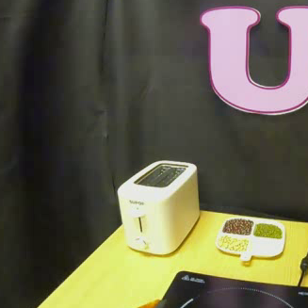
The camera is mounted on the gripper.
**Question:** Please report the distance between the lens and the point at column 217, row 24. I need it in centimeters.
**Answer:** Approximately 65.9 cm.

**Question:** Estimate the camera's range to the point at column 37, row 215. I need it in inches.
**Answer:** Approximately 28.3 in.

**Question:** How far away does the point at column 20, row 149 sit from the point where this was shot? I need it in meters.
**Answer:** Approximately 0.667 m.

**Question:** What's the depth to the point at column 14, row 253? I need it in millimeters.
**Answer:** Approximately 645 mm.

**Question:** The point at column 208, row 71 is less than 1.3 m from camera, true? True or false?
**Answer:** True.

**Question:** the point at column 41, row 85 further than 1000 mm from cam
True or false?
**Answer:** False.

